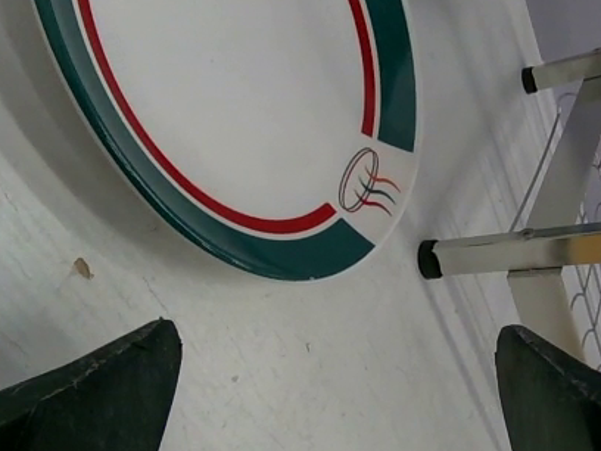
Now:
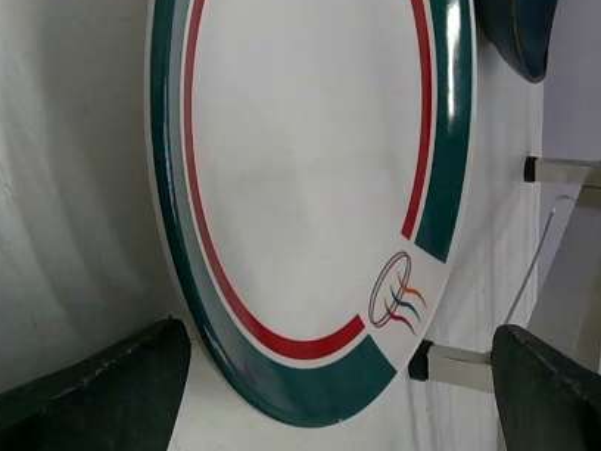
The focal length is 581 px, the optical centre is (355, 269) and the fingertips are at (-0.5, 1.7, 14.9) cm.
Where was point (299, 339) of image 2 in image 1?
[265, 218]
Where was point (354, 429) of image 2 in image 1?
[365, 318]
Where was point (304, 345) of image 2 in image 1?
[271, 223]
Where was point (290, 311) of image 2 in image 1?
[252, 196]
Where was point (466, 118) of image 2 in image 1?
[400, 18]
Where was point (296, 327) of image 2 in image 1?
[261, 209]
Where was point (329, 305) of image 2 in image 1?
[294, 193]
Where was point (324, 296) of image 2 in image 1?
[288, 186]
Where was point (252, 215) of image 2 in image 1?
[194, 120]
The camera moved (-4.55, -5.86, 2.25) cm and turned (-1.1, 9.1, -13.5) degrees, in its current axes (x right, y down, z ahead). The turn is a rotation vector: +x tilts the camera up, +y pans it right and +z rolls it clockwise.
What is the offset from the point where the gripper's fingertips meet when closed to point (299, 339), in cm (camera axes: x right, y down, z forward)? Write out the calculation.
In image 1: (265, 218)
Lens distortion: small
Without the rotation = (265, 218) rotated by (1.1, -9.1, 13.5) degrees = (184, 173)
Disparity in y = 173 − 339 = -166 px
Pixels from centre = 173 − 269 = -96 px
Depth = (focal length × move down − pixels from centre × move ahead) ÷ disparity = (581 × (-5.86) − (-96) × 2.25) ÷ (-166) = (-3404.66 − (-216)) ÷ (-166) = -3188.66 ÷ (-166) = 19.2 cm
Right of the camera = (x − centre x) × depth ÷ focal length = (299 − 355) × 19.2 ÷ 581 = -1.9 cm
Down from the camera = (y − centre y) × depth ÷ focal length = (339 − 269) × 19.2 ÷ 581 = 2.3 cm
From the fingertips = (right, down, depth) − fingertips = (-1.9, 2.3, 19.2) − (-0.5, 1.7, 14.9) = (-1.4, 0.6, 4.3) cm
Between the fingers? no
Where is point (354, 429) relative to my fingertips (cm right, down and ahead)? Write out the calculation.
In image 1: (365, 318)
Lens distortion: small
Without the rotation = (365, 318) rotated by (1.1, -9.1, 13.5) degrees = (262, 297)
Disparity in y = 297 − 429 = -132 px
Pixels from centre = 297 − 269 = 28 px
Depth = (focal length × move down − pixels from centre × move ahead) ÷ disparity = (581 × (-5.86) − 28 × 2.25) ÷ (-132) = (-3404.66 − 63) ÷ (-132) = -3467.66 ÷ (-132) = 26.3 cm
Right of the camera = (x − centre x) × depth ÷ focal length = (354 − 355) × 26.3 ÷ 581 = 0.0 cm
Down from the camera = (y − centre y) × depth ÷ focal length = (429 − 269) × 26.3 ÷ 581 = 7.2 cm
From the fingertips = (right, down, depth) − fingertips = (0.0, 7.2, 26.3) − (-0.5, 1.7, 14.9) = (0.5, 5.5, 11.4) cm
Between the fingers? no
